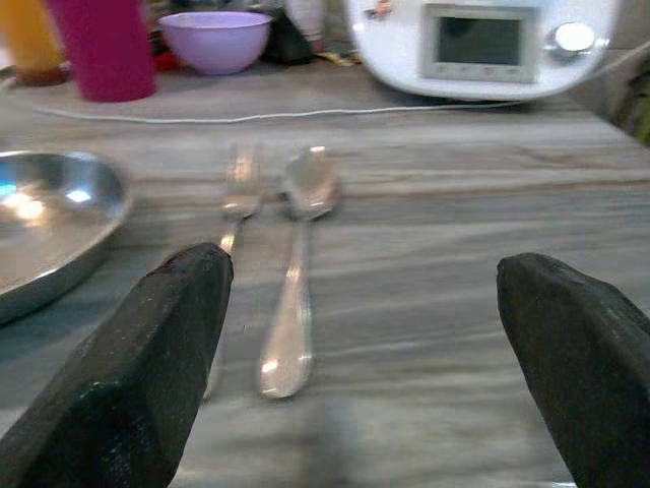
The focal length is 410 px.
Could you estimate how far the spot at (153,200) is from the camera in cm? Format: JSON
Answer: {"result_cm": 27.7}
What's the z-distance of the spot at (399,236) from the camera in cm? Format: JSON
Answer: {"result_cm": 25.1}
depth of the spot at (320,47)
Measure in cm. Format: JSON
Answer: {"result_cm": 63.8}
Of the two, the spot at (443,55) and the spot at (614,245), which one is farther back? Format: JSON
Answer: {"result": "spot at (443,55)"}
